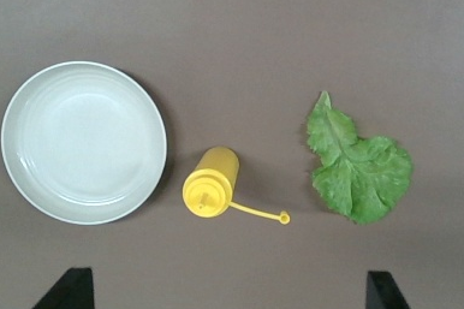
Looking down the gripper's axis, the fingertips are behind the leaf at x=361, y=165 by 39.7 centimetres.
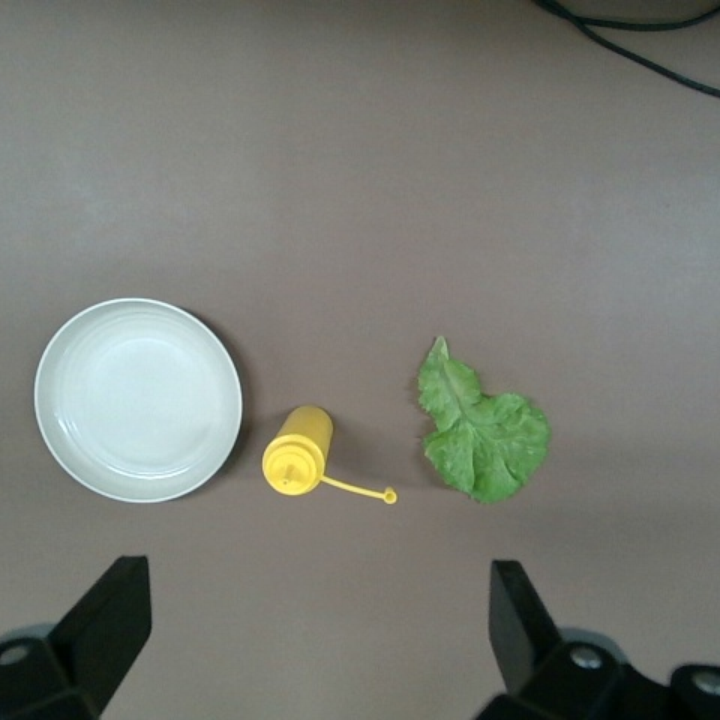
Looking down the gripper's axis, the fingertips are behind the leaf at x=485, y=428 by 39.2 centimetres.
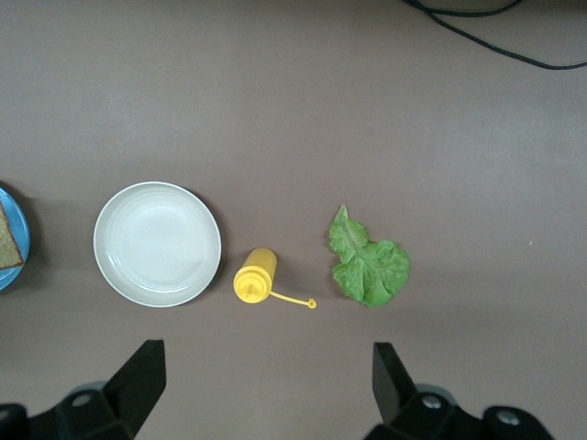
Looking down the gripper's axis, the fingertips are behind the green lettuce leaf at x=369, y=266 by 39.3 centimetres.
